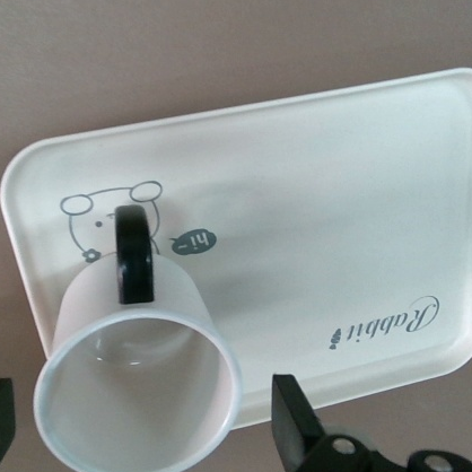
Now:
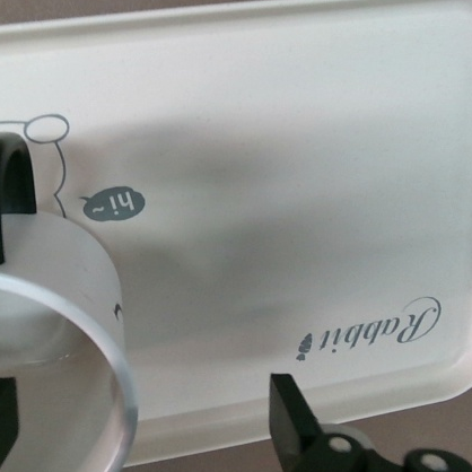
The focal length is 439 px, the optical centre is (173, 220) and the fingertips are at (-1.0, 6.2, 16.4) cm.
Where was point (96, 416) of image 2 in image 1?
[205, 393]
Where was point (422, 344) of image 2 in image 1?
[426, 332]
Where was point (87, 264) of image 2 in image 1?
[191, 291]
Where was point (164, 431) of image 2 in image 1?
[249, 404]
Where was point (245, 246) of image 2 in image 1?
[290, 267]
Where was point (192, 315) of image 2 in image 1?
[252, 319]
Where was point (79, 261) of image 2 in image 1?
[187, 290]
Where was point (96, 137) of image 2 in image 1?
[181, 195]
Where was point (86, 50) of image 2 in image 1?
[175, 136]
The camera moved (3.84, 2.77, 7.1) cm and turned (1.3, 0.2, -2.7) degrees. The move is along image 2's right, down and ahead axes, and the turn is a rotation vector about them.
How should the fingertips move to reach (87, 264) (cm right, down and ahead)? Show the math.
Match in image 1: (191, 291)
Lens distortion: small
With the camera's turn undone = (191, 291) rotated by (-1.3, -0.2, 2.7) degrees = (186, 302)
Shift in x = 186 − 87 = 99 px
Pixels from centre = 186 − 173 = 13 px
Depth = (focal length × move right − pixels from centre × move ahead) ÷ shift = (439 × 3.84 − 13 × 7.1) ÷ 99 = (1685.76 − 92.3) ÷ 99 = 1593.46 ÷ 99 = 16.1 cm
Right of the camera = (x − centre x) × depth ÷ focal length = (87 − 173) × 16.1 ÷ 439 = -3.2 cm
Down from the camera = (y − centre y) × depth ÷ focal length = (264 − 220) × 16.1 ÷ 439 = 1.6 cm
From the fingertips = (right, down, depth) − fingertips = (-3.2, 1.6, 16.1) − (-1.0, 6.2, 16.4) = (-2.2, -4.6, -0.3) cm
Would the fingertips close on that exact spot? no
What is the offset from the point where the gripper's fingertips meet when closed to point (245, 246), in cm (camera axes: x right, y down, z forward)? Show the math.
Match in image 1: (290, 267)
Lens distortion: small
With the camera's turn undone = (290, 267) rotated by (-1.3, -0.2, 2.7) degrees = (286, 282)
Shift in x = 286 − 245 = 41 px
Pixels from centre = 286 − 173 = 113 px
Depth = (focal length × move right − pixels from centre × move ahead) ÷ shift = (439 × 3.84 − 113 × 7.1) ÷ 41 = (1685.76 − 802.3) ÷ 41 = 883.46 ÷ 41 = 21.5 cm
Right of the camera = (x − centre x) × depth ÷ focal length = (245 − 173) × 21.5 ÷ 439 = 3.5 cm
Down from the camera = (y − centre y) × depth ÷ focal length = (246 − 220) × 21.5 ÷ 439 = 1.3 cm
From the fingertips = (right, down, depth) − fingertips = (3.5, 1.3, 21.5) − (-1.0, 6.2, 16.4) = (4.5, -4.9, 5.1) cm
Would the fingertips close on that exact spot? no
